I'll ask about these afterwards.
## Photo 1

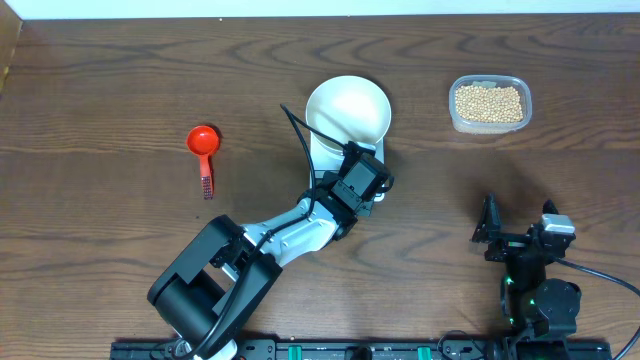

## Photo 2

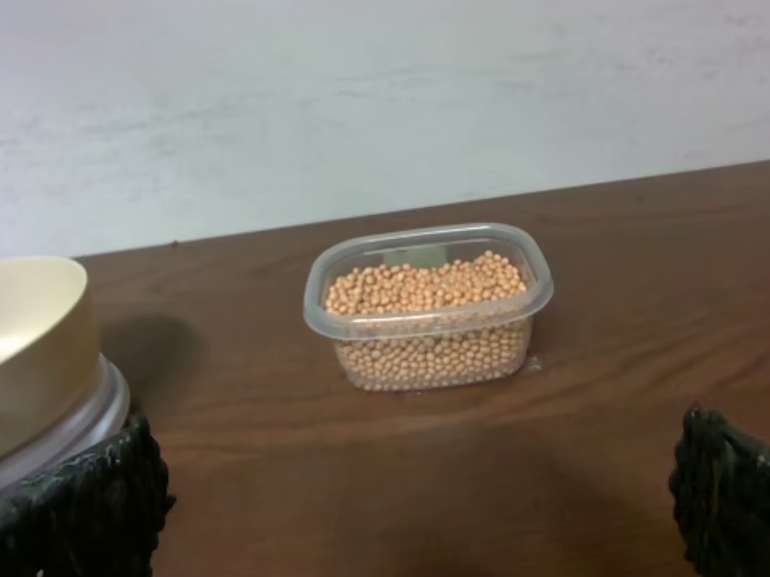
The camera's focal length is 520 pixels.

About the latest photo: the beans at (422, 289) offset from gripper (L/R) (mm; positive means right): 7
